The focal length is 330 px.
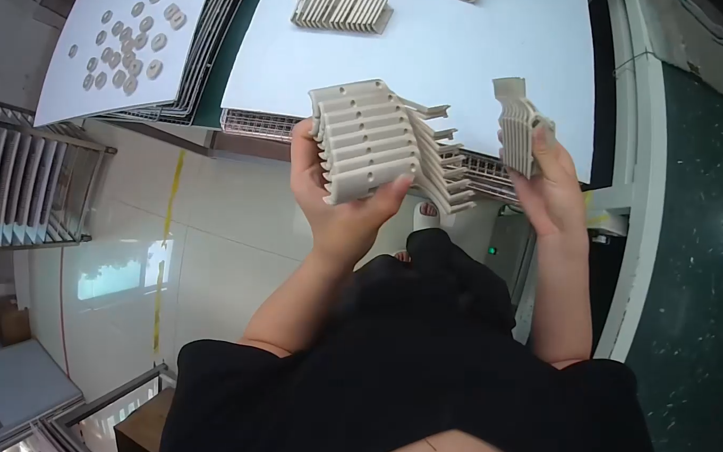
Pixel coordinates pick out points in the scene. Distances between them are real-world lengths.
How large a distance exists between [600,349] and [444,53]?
1.967ft

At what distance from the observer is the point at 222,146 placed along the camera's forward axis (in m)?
1.49

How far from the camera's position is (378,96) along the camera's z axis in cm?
19.8

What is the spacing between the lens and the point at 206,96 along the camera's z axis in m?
0.56

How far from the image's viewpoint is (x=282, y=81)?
0.45 m

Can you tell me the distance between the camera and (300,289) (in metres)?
0.29

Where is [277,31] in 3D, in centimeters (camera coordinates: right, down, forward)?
(-13.9, -31.8, 45.3)

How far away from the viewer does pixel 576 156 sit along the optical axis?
0.41 m

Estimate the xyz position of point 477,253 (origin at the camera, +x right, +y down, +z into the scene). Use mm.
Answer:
(490, 118, 1317)

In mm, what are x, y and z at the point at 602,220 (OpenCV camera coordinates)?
(541, -9, 587)

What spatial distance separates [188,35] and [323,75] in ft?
0.89

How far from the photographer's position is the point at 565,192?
265mm

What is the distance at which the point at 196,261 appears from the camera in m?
1.57

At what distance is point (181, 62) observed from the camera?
444 millimetres
